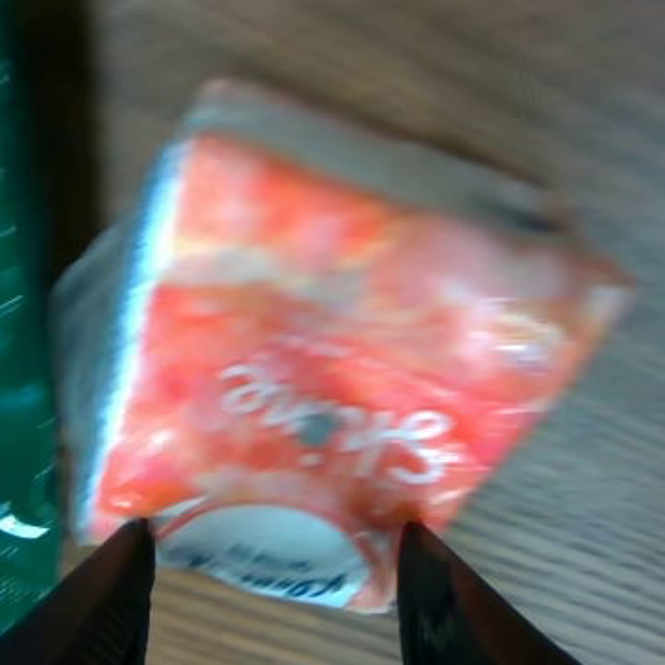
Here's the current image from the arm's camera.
From the tips of the fingers, how far is it to the packet at [340, 287]?
(A) 18 mm
(B) 11 mm
(C) 46 mm
(D) 29 mm
(C)
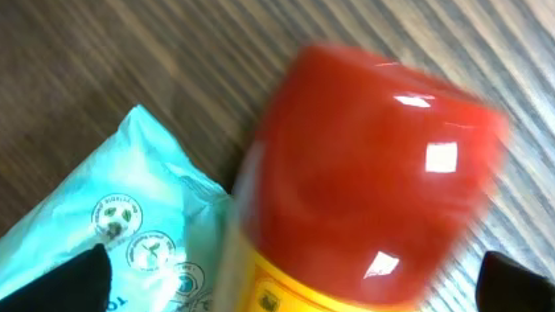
From the tips of the fingers, how far is it to the packet?
(A) 28 mm
(B) 59 mm
(C) 41 mm
(D) 86 mm
(B)
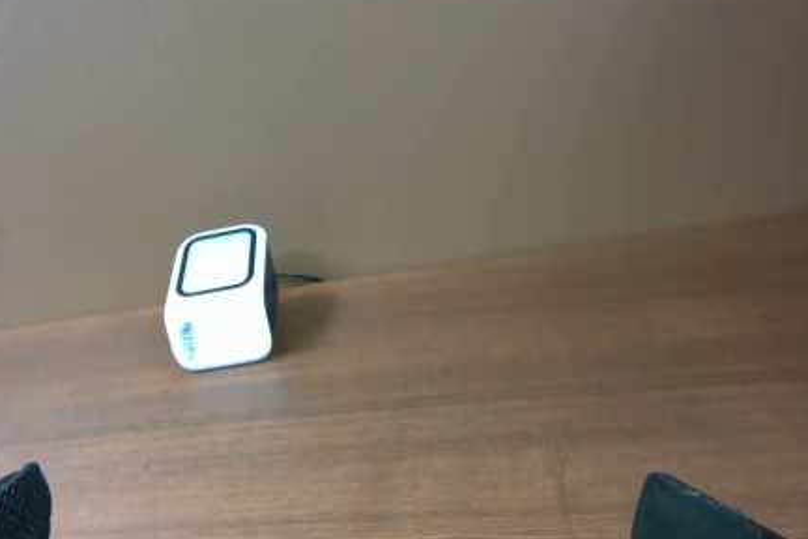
From the tips of the fingers, how far is it to the white barcode scanner?
(A) 204 mm
(B) 296 mm
(C) 429 mm
(C)
